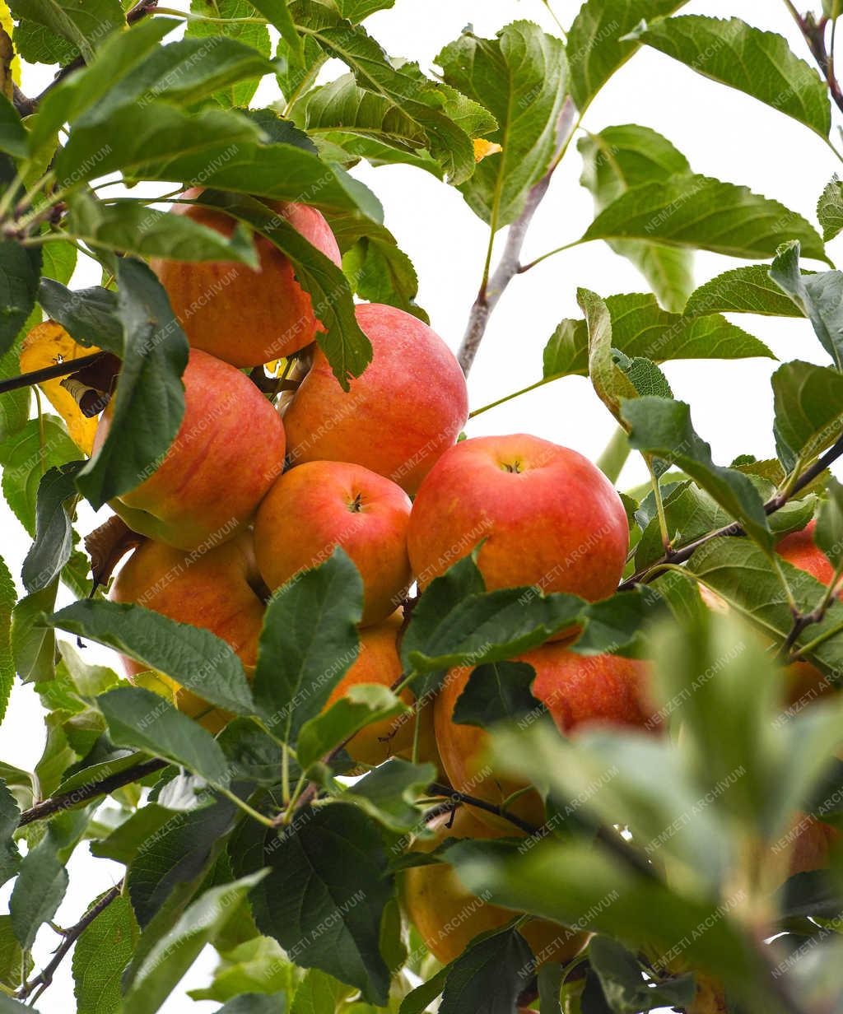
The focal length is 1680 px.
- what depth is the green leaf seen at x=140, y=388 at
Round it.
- 52 centimetres
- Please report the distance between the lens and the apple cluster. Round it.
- 64 centimetres
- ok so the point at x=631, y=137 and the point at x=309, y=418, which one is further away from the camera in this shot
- The point at x=631, y=137
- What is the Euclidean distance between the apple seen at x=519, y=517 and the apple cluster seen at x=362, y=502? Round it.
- 7 centimetres
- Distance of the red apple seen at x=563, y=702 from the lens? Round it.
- 58 centimetres
